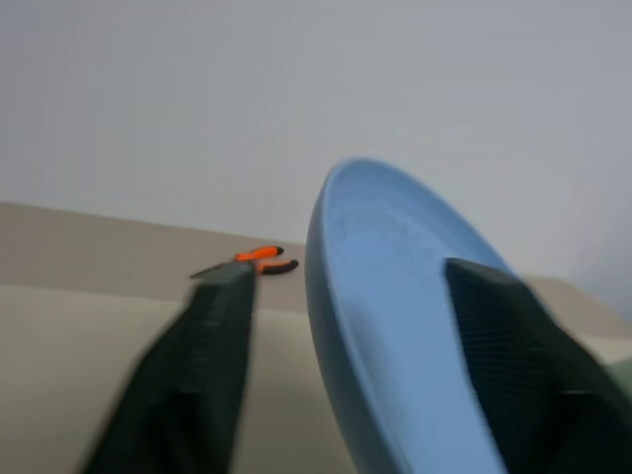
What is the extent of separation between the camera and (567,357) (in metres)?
0.064

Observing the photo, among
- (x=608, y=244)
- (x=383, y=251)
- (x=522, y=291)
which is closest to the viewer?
(x=522, y=291)

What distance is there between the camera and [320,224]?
0.375 ft

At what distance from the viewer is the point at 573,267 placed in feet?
2.735

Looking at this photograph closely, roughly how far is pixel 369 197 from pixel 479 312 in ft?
0.381

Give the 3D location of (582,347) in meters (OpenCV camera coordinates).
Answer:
(0.046, 0.018, 0.066)

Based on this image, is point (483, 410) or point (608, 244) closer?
point (483, 410)

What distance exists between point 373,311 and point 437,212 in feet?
0.339

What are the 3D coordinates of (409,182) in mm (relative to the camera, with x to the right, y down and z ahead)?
(52, -32, 218)

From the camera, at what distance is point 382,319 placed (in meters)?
0.160

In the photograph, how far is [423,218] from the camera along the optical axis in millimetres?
227

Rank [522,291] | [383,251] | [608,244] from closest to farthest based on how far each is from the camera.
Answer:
1. [522,291]
2. [383,251]
3. [608,244]

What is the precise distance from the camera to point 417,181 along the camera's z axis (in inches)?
8.73

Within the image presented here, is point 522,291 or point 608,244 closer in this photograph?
point 522,291

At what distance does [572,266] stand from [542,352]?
92.4 centimetres

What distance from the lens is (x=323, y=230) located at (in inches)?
4.42

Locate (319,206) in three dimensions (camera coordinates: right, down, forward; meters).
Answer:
(0.001, -0.011, 0.126)

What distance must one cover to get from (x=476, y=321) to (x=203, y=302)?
2.28 inches

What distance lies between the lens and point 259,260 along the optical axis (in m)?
0.555

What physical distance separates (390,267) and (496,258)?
0.337 ft

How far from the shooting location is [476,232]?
0.828 feet
